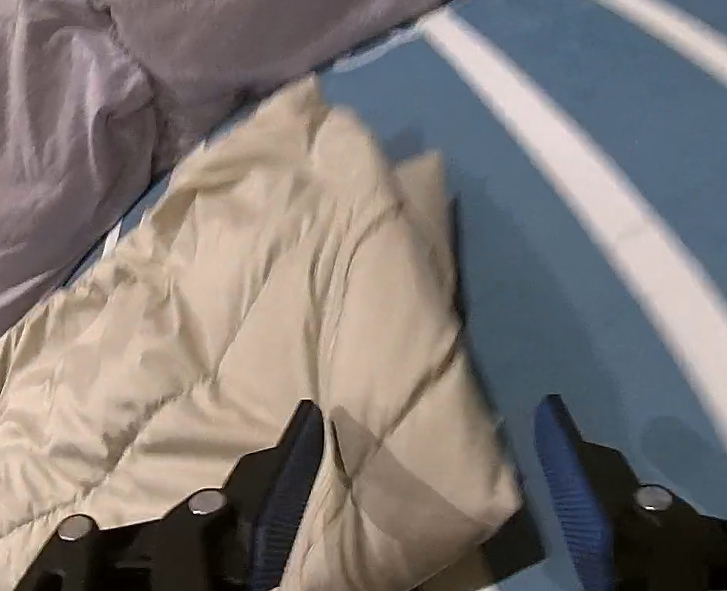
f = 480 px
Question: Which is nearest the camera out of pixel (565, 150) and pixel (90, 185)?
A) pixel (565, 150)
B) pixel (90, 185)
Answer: A) pixel (565, 150)

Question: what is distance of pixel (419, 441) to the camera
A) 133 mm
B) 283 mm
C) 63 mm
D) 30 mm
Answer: A) 133 mm

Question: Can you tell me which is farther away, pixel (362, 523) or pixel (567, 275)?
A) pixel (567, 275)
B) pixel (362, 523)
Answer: A) pixel (567, 275)

